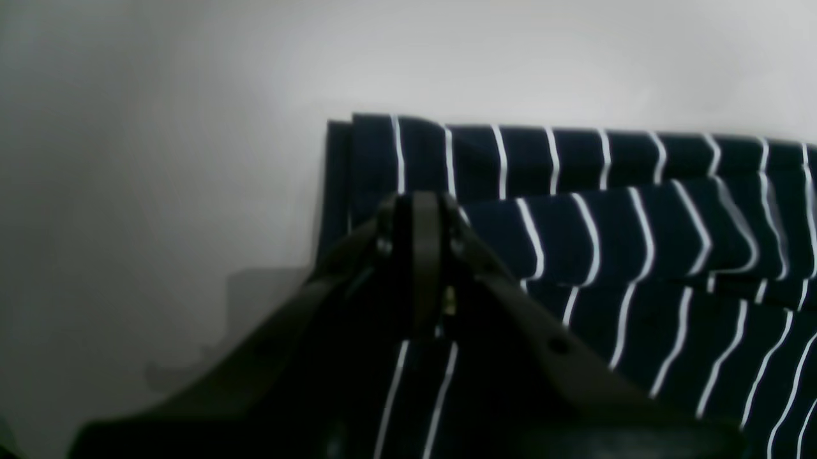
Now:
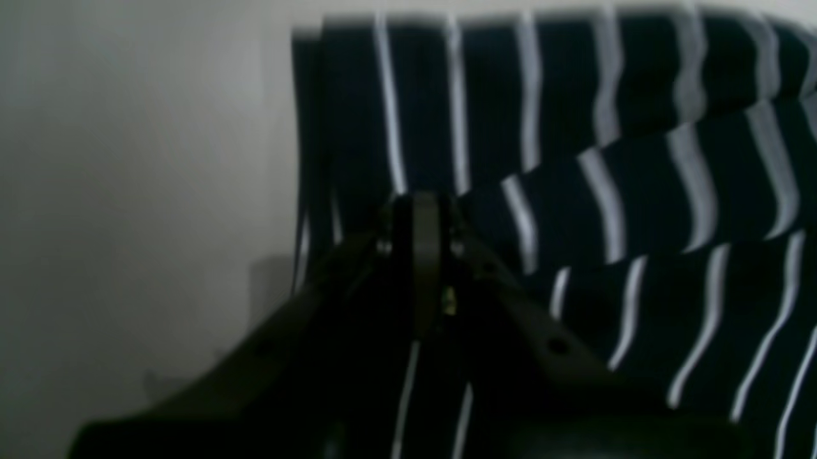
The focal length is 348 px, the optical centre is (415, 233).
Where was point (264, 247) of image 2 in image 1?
[289, 273]
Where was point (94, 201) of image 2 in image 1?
[148, 225]
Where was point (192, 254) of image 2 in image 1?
[229, 274]
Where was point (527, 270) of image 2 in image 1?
hidden
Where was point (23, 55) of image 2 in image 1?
[97, 100]
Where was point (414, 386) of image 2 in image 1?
[401, 390]
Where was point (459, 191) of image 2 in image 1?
hidden
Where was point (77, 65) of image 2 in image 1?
[146, 114]
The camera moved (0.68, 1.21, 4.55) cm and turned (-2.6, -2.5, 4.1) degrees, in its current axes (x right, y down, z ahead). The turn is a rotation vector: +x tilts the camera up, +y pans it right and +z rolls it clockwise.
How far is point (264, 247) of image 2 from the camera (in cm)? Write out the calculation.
In image 1: (289, 273)
Lens distortion: small
Without the rotation = (289, 273) rotated by (2.6, 2.5, -4.1) degrees = (309, 265)
Shift in x = 309 - 264 = 45 px
Pixels from centre = 309 - 415 = -106 px
Depth = (focal length * move right - pixels from centre * move ahead) / shift = (348 * 0.68 - (-106) * 4.55) / 45 = (236.64 - (-482.3)) / 45 = 718.94 / 45 = 16.0 cm
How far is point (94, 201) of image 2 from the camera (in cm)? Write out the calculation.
In image 1: (148, 225)
Lens distortion: small
Without the rotation = (148, 225) rotated by (2.6, 2.5, -4.1) degrees = (171, 228)
Shift in x = 171 - 94 = 77 px
Pixels from centre = 171 - 415 = -244 px
Depth = (focal length * move right - pixels from centre * move ahead) / shift = (348 * 0.68 - (-244) * 4.55) / 77 = (236.64 - (-1110.2)) / 77 = 1346.84 / 77 = 17.5 cm
